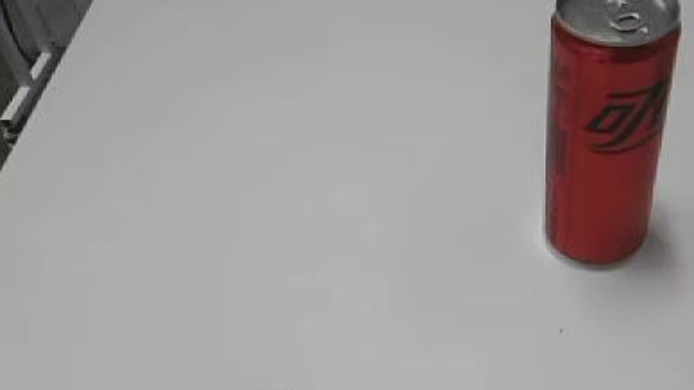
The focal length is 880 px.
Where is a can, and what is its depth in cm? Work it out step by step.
Pixel: (614, 25)
Edges: (547, 116), (664, 121)
Span in the image = √((664 − 547)² + (121 − 116)²) = 117 px
Actual span ≈ 5.3 cm
Depth = focal length × actual span ÷ span in the image = 880 × 5.3 ÷ 117 = 39.9 cm
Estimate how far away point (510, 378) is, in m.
0.409
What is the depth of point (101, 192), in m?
0.495
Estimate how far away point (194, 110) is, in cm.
55.0
